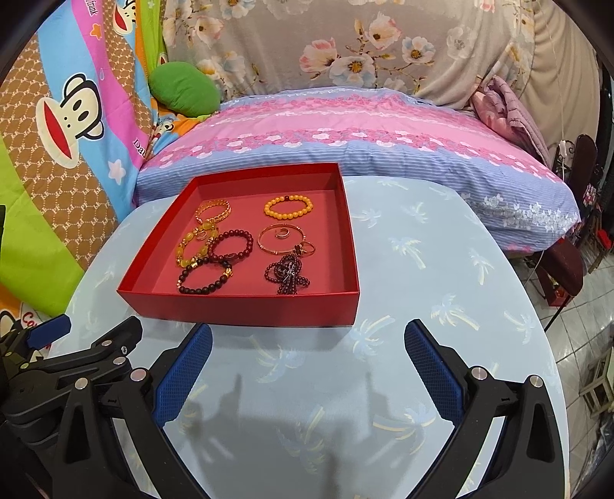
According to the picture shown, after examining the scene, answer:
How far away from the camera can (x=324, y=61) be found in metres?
0.825

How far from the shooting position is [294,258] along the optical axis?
25.9 cm

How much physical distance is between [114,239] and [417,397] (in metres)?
0.518

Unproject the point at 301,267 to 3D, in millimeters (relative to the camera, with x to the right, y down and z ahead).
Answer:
(-8, 10, 249)

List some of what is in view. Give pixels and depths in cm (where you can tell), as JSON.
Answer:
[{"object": "bunched dark red strand", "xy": [288, 275]}, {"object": "shallow red tray", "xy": [238, 307], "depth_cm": 18.8}]

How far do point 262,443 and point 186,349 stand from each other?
123 mm

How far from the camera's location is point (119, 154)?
378mm

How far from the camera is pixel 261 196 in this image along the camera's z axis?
0.375m

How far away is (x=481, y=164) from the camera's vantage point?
1.304ft

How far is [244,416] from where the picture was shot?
0.156 meters

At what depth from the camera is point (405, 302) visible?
0.720 ft

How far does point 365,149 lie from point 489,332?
375 millimetres

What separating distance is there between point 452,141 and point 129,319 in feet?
2.345

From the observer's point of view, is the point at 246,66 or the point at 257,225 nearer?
the point at 257,225

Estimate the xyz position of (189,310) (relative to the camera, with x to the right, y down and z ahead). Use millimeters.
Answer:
(-110, 49, 199)

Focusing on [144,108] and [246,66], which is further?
[246,66]

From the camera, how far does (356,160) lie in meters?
0.421

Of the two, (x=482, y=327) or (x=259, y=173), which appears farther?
(x=259, y=173)
